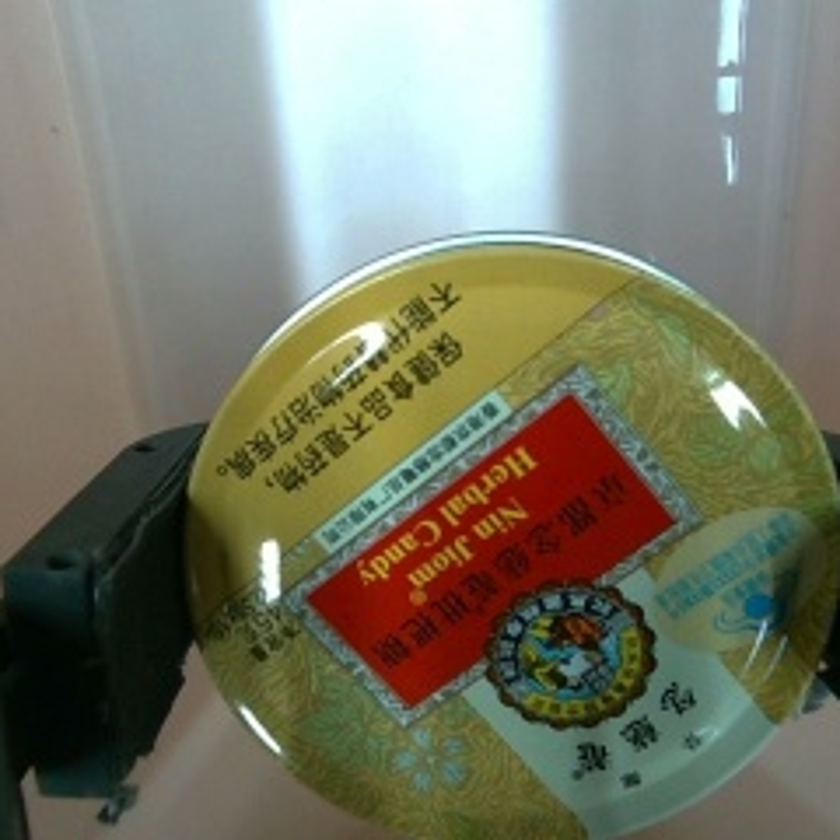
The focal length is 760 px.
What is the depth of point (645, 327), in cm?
6.7
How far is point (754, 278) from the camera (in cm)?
16.1
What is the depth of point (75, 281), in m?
0.156
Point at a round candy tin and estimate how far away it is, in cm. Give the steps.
Pixel: (512, 533)
Endpoints: (190, 535), (838, 535)
Span in the image = 838 - 190 = 648 px
True span ~ 6.1 cm
Depth = focal length * true span / span in the image = 760 * 6.1 / 648 = 7.2 cm
